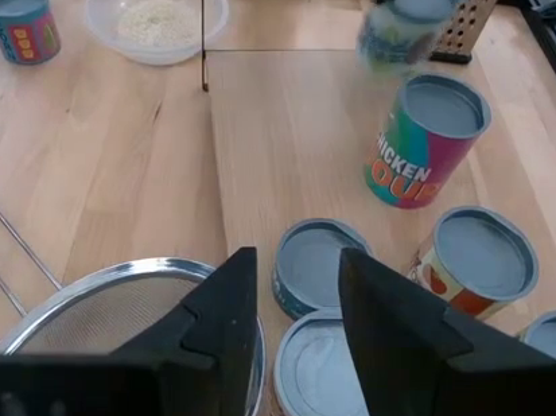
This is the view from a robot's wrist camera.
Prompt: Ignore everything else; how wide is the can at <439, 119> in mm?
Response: 60 mm

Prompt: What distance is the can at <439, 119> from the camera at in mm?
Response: 308 mm

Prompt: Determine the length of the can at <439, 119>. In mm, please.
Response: 104 mm

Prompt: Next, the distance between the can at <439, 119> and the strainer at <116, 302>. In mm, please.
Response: 261 mm

